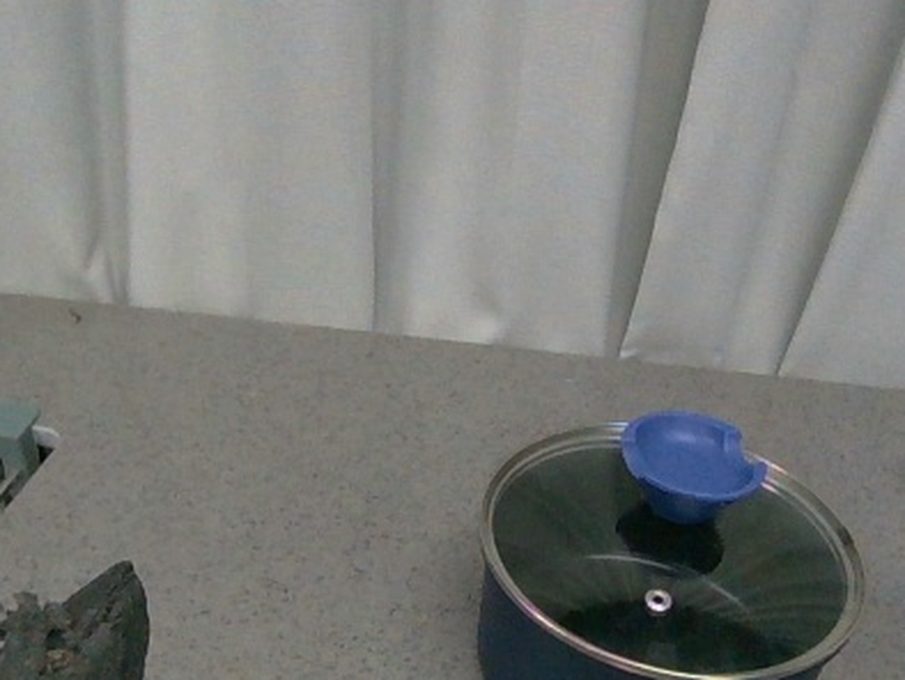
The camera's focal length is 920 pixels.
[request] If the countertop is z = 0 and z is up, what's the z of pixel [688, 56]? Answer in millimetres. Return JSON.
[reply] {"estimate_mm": 230}
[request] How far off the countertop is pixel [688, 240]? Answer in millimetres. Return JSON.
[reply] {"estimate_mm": 110}
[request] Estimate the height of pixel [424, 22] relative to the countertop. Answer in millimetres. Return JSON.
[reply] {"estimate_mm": 237}
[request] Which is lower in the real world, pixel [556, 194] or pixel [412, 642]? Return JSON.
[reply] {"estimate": "pixel [412, 642]"}
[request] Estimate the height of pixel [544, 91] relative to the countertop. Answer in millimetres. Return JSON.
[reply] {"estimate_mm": 204}
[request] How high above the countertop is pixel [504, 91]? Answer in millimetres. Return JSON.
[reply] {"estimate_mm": 199}
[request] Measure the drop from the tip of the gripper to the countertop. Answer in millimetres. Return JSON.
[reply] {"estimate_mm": 271}
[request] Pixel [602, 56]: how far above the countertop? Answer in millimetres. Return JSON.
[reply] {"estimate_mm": 229}
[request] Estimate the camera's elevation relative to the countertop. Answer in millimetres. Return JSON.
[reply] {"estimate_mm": 341}
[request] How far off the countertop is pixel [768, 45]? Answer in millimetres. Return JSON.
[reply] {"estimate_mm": 245}
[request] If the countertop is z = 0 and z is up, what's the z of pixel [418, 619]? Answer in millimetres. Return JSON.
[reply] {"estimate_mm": 0}
